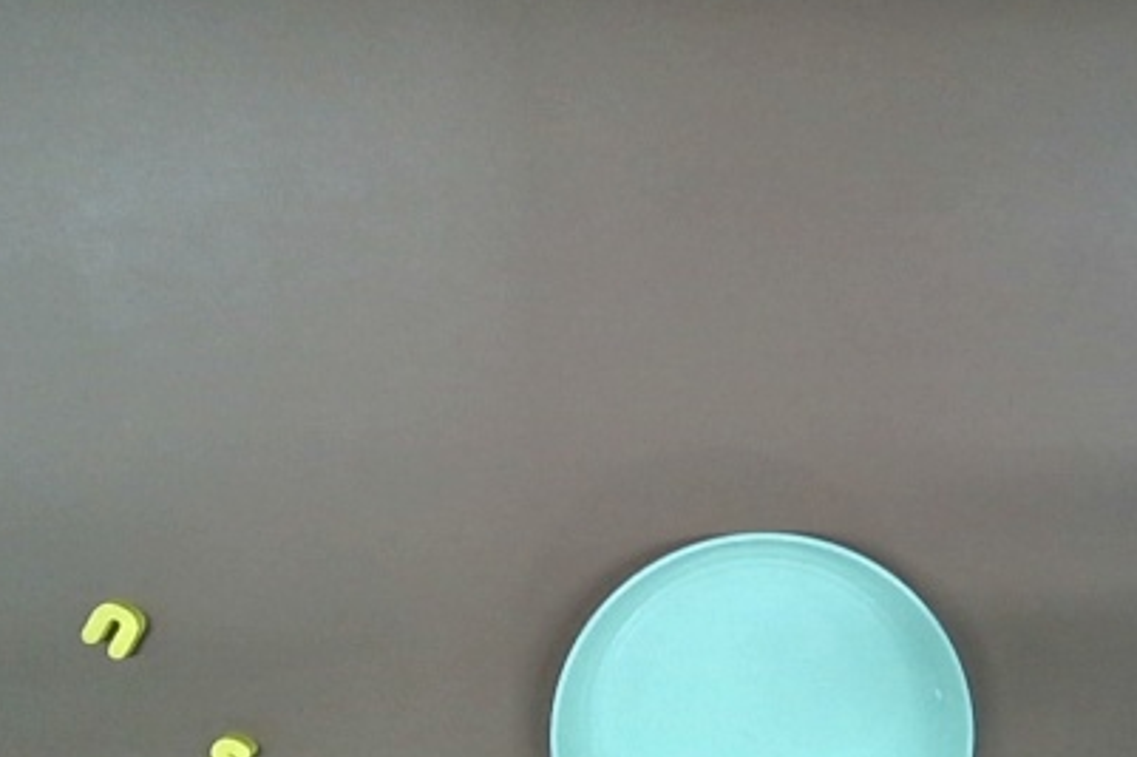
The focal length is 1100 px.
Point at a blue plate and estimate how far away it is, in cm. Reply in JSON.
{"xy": [758, 741], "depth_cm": 53.5}
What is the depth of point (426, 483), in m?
0.526
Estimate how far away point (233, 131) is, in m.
0.512
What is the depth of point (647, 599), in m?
0.521
